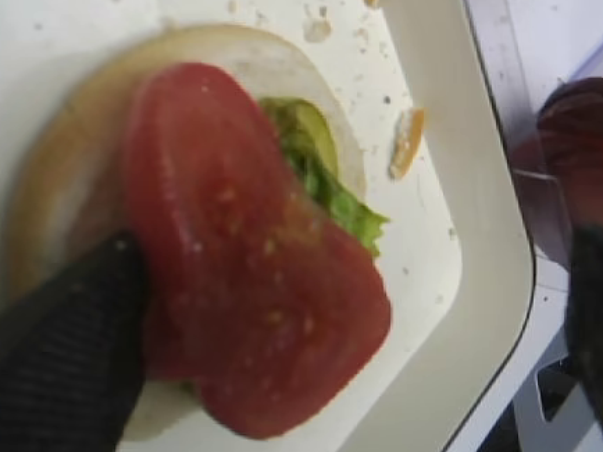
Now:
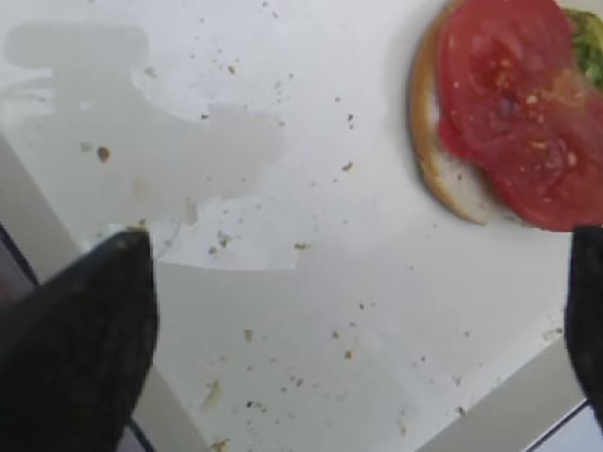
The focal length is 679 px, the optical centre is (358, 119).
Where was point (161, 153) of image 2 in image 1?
out of view
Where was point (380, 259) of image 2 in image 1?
out of view
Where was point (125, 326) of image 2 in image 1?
on the gripper
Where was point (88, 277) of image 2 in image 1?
on the gripper
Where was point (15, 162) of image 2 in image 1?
out of view
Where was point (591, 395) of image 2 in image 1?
on the gripper
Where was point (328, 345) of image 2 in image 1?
out of view
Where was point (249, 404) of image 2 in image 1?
out of view
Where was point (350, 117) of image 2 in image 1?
out of view
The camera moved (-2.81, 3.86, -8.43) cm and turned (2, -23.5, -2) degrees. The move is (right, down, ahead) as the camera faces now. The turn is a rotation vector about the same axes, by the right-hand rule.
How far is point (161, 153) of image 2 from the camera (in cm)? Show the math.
Same point in image 1: out of view, so can't triangulate
Depth ≈ 20.9 cm
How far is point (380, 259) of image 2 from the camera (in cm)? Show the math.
Same point in image 1: out of view, so can't triangulate
Depth ≈ 23.8 cm
